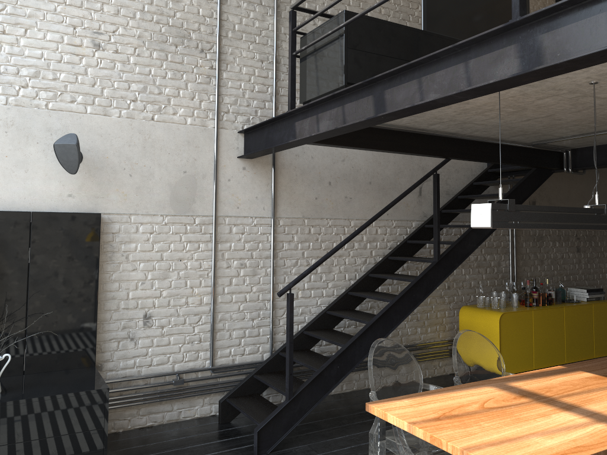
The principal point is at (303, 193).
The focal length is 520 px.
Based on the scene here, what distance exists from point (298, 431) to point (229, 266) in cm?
148

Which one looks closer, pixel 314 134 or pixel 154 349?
pixel 314 134

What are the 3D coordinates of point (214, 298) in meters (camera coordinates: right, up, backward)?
(-0.78, -0.92, -4.60)

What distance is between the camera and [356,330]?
5316 millimetres

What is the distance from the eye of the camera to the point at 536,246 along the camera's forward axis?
680 cm

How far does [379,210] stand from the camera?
18.2 ft

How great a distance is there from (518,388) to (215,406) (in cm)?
265

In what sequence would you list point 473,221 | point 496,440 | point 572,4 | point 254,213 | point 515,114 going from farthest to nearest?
point 254,213
point 515,114
point 473,221
point 496,440
point 572,4

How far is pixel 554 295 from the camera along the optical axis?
6.06 m

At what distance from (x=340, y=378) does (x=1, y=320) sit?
8.27 ft

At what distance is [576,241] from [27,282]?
6.69 m

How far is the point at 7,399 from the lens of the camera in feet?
10.6

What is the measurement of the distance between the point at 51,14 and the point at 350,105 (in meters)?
2.51

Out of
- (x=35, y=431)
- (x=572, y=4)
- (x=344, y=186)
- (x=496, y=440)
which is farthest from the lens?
(x=344, y=186)

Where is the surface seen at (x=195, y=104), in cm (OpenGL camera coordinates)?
(-95, 78, -460)

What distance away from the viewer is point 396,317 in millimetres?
4423

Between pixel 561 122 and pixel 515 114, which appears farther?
pixel 561 122

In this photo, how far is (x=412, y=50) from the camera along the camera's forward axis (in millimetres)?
3773

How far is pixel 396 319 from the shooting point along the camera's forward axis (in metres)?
4.42

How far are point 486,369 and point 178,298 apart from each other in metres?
2.48

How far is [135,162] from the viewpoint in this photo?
14.2 ft

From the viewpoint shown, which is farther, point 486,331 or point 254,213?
point 486,331

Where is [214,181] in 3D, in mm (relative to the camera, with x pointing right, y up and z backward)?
(-782, 104, -4628)
